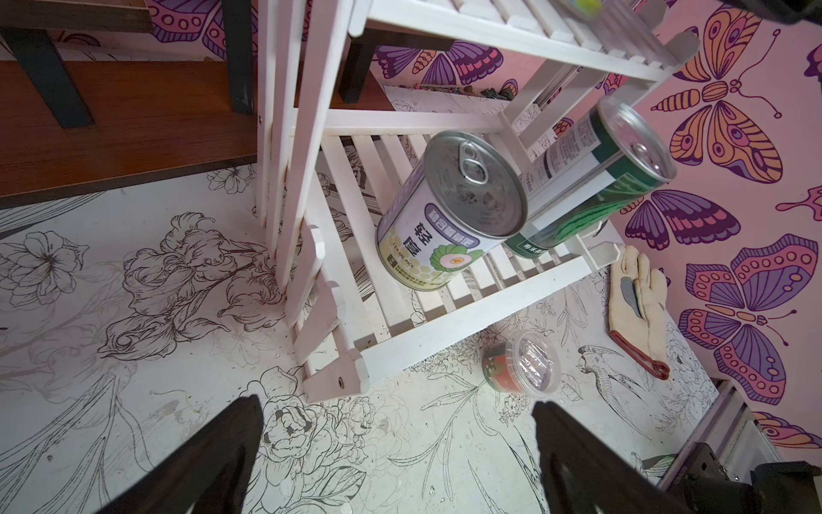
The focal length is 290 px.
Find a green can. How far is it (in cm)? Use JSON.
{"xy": [609, 161], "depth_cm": 19.8}
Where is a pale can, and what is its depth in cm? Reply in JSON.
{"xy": [460, 204], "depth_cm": 16.3}
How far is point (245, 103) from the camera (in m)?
0.35
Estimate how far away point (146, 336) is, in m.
0.25
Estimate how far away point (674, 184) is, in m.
0.60
